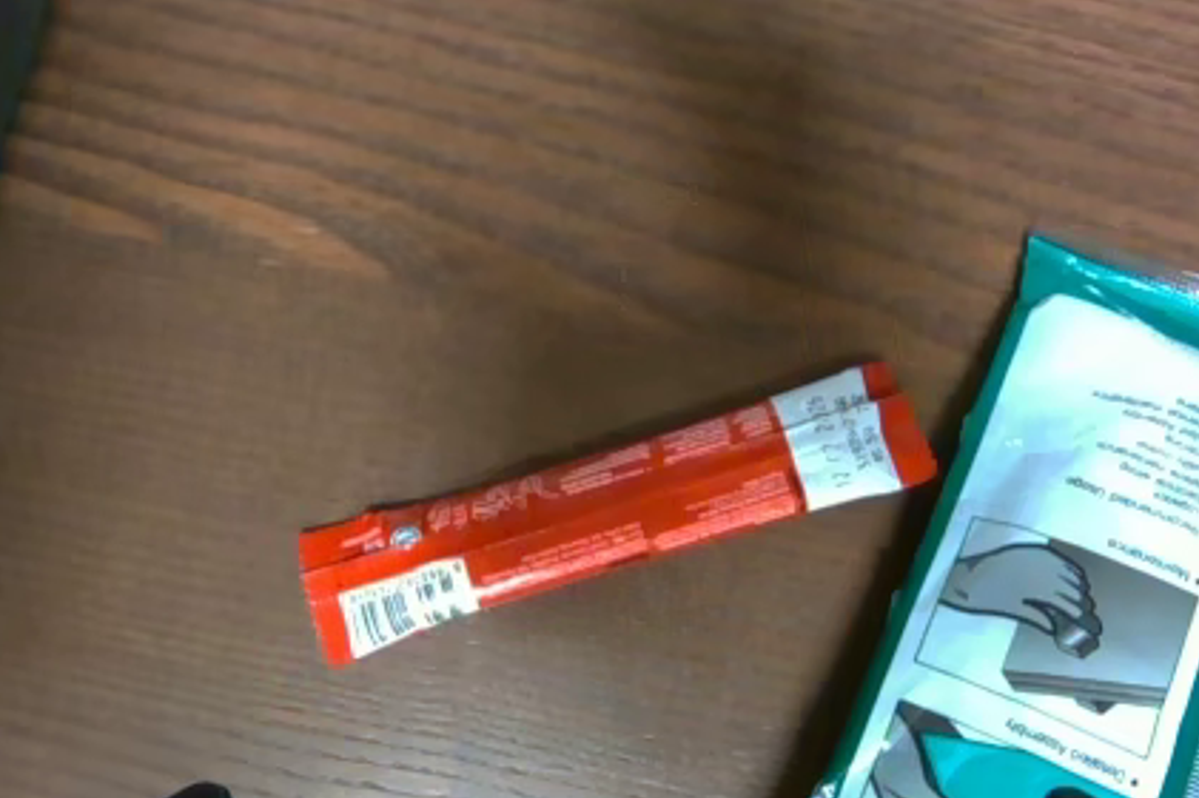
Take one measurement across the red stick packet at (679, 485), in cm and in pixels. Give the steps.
Actual size: about 15.6 cm
Endpoints: (311, 601), (911, 413)
Size in the image = sqrt((911 - 311)^2 + (601 - 413)^2) = 629 px
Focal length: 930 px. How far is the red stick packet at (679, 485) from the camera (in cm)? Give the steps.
Depth = focal length * actual size / size in the image = 930 * 15.6 / 629 = 23.1 cm
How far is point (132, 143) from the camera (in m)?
0.242
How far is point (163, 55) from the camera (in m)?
0.244
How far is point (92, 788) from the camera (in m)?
0.227
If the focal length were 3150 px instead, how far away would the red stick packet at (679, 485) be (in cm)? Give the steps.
Depth = focal length * actual size / size in the image = 3150 * 15.6 / 629 = 78.1 cm
